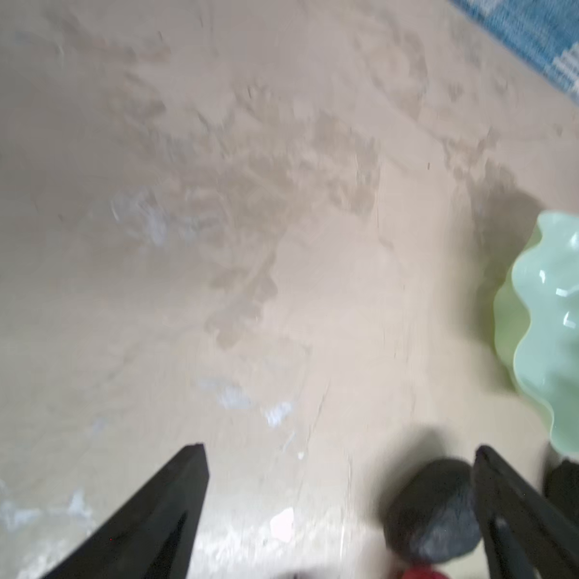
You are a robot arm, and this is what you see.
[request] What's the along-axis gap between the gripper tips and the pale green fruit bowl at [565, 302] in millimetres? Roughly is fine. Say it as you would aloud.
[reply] two hundred eighty-one millimetres
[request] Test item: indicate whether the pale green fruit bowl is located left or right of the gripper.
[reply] right
